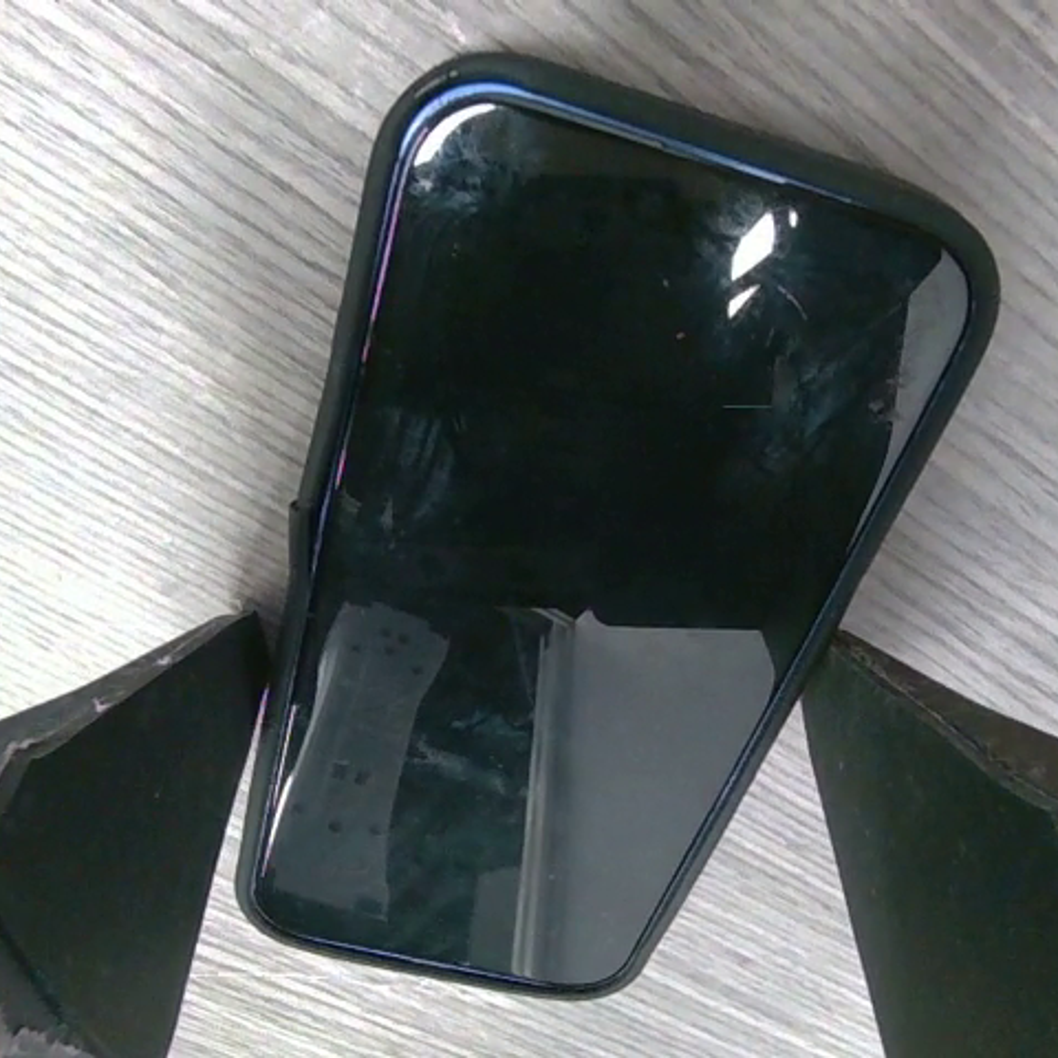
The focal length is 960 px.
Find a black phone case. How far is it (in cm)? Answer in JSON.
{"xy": [569, 93], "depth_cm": 10.3}
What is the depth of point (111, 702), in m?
0.103
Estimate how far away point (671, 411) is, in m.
0.118
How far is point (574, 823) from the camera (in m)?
0.155
